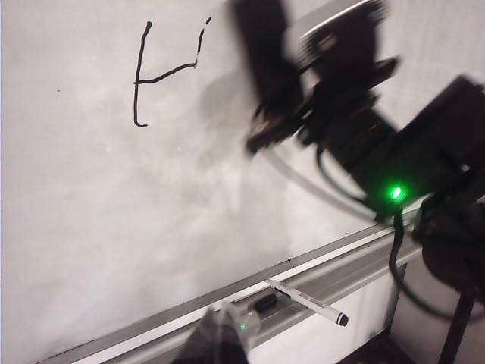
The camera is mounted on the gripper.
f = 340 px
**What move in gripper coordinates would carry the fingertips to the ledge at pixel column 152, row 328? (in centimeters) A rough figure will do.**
Shift 11 centimeters left, 27 centimeters down and 21 centimeters forward.

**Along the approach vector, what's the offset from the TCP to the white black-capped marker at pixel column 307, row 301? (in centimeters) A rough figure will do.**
27 centimeters or so.

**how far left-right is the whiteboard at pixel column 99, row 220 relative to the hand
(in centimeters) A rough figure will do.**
Best guess: 14 centimeters left.

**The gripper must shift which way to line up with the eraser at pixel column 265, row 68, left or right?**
Right, that's it.

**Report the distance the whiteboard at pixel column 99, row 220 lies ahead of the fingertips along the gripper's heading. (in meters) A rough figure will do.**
0.21 meters ahead.

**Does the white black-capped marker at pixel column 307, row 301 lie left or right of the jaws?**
The white black-capped marker at pixel column 307, row 301? right.

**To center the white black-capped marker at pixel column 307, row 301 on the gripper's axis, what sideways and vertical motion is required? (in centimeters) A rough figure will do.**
Go 9 centimeters right and 29 centimeters down.

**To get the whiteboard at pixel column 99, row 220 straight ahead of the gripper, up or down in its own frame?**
It's down in the gripper's frame.

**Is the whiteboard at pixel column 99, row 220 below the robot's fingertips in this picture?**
No.

